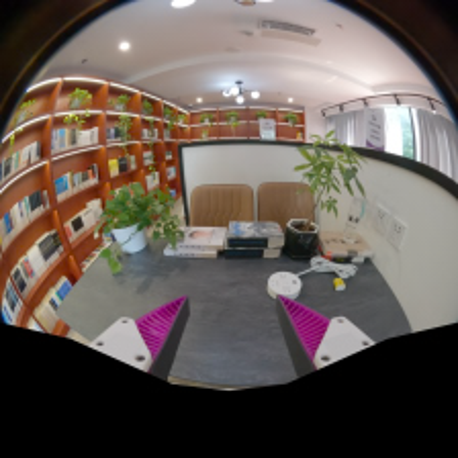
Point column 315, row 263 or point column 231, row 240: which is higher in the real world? point column 231, row 240
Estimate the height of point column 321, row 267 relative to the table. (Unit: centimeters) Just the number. 1.7
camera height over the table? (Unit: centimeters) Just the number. 38.9
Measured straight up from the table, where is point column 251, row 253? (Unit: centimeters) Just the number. 2.4
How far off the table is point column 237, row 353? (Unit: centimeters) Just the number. 0.0
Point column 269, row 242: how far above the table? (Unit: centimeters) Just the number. 6.6
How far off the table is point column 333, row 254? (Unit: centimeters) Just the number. 3.8
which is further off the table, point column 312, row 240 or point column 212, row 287 point column 312, row 240
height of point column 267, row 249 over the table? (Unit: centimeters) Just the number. 3.7
